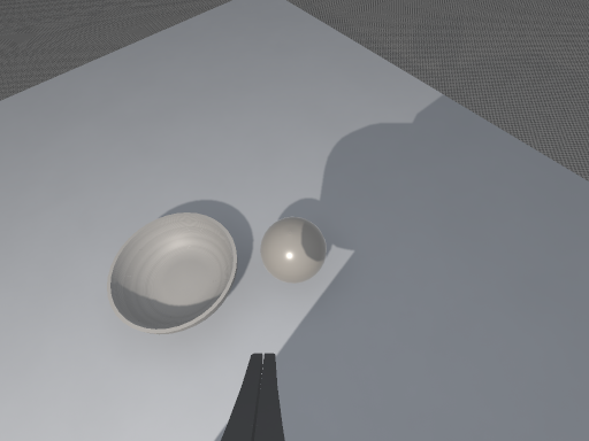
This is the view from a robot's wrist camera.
Input: Say the depth of the ball at column 293, row 249.
A: 1039 mm
B: 528 mm
C: 2044 mm
D: 268 mm
Output: D: 268 mm
Input: I wonder if the bowl at column 173, row 273 is further away from the camera than the spot at pixel column 5, row 102.
A: Yes
B: No
Output: B: No
Input: distance from camera to the spot at pixel column 362, row 113?
A: 55 mm
B: 215 mm
C: 109 mm
D: 422 mm
Output: D: 422 mm
Input: camera to the spot at pixel column 220, row 54 distance pls
A: 961 mm
B: 519 mm
Output: B: 519 mm
Input: What's the depth of the spot at pixel column 581, row 325 in this frame?
A: 575 mm
B: 1223 mm
C: 270 mm
Output: C: 270 mm
Input: Camera distance of the spot at pixel column 436, row 80?
A: 960 mm
B: 337 mm
C: 1618 mm
D: 569 mm
Output: C: 1618 mm
